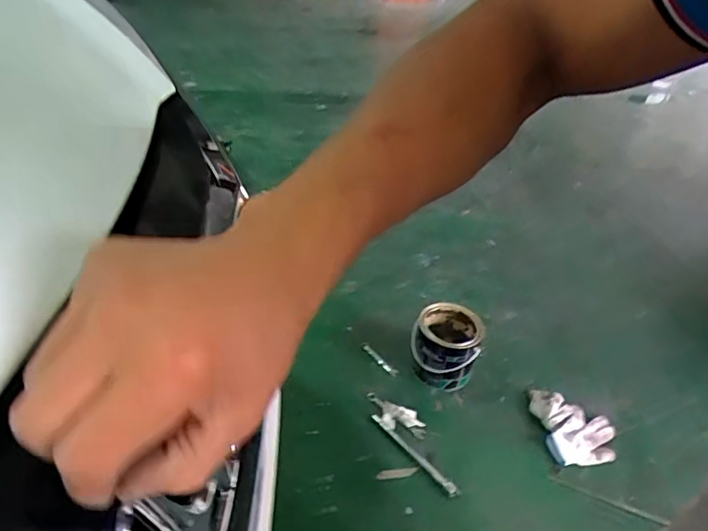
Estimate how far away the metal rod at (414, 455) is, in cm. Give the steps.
Edge pixels: (375, 414), (456, 495)
Real span ≈ 26.2 cm
Apparent span = √((456 − 375)² + (495 − 414)²) = 115 px
Focal length ≈ 520 px
Depth = focal length × real span / apparent span = 520 × 26.2 / 115 = 118.5 cm
